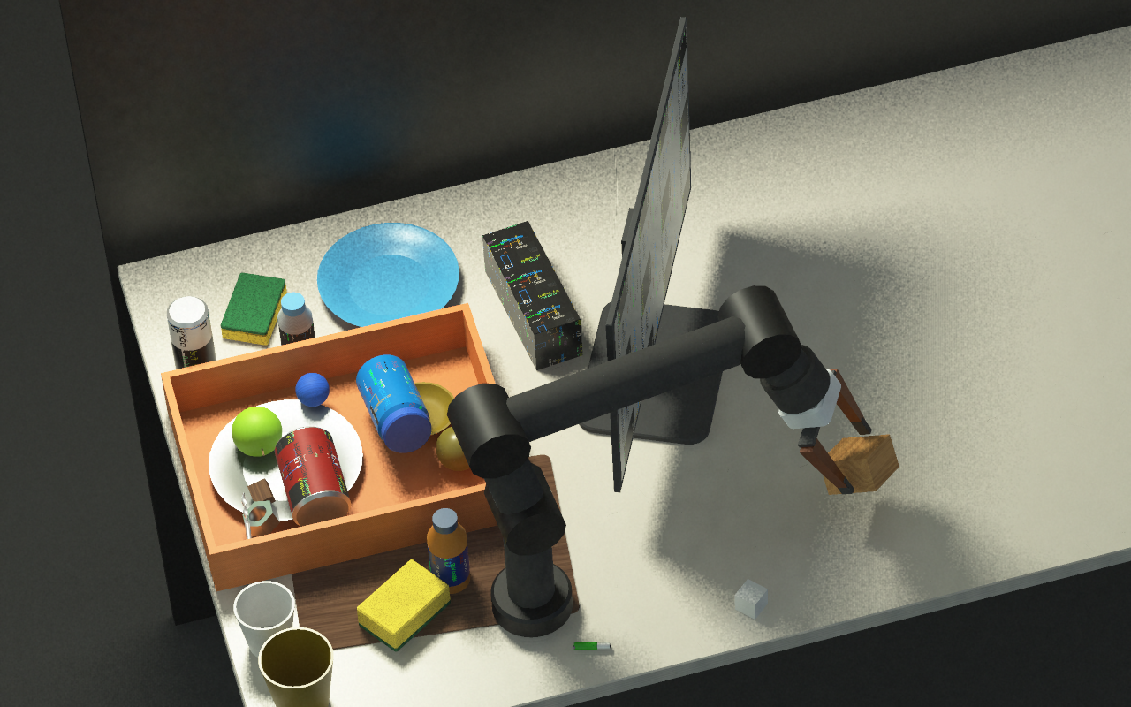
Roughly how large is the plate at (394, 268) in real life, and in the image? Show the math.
True span ≈ 18.2 cm
Opposite edges: (318, 287), (454, 255)
Apparent span = sqrt((454 - 318)^2 + (287 - 255)^2) = 140 px
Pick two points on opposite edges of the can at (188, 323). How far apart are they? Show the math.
True span ≈ 8.9 cm
Opposite edges: (184, 297), (196, 364)
Apparent span = sqrt((196 - 184)^2 + (364 - 297)^2) = 68 px
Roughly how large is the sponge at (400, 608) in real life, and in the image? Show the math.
True span ≈ 10.6 cm
Opposite edges: (372, 634), (435, 576)
Apparent span = sqrt((435 - 372)^2 + (634 - 576)^2) = 86 px
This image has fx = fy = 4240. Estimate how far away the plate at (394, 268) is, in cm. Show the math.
Distance from the camera = focal length * true span / apparent span = 4240 * 18.2 / 140 = 551.2 cm
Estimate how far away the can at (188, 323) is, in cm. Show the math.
Distance from the camera = focal length * true span / apparent span = 4240 * 8.9 / 68 = 554.9 cm
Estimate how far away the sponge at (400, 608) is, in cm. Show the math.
Distance from the camera = focal length * true span / apparent span = 4240 * 10.6 / 86 = 522.6 cm
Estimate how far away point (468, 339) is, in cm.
539.7
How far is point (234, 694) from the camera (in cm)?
608.3
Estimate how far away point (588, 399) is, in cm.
490.9
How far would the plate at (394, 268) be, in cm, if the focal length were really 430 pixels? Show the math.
Distance from the camera = focal length * true span / apparent span = 430 * 18.2 / 140 = 55.9 cm
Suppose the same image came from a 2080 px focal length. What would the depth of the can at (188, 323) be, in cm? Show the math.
Distance from the camera = focal length * true span / apparent span = 2080 * 8.9 / 68 = 272.2 cm
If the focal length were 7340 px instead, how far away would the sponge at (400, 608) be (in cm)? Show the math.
Distance from the camera = focal length * true span / apparent span = 7340 * 10.6 / 86 = 904.7 cm
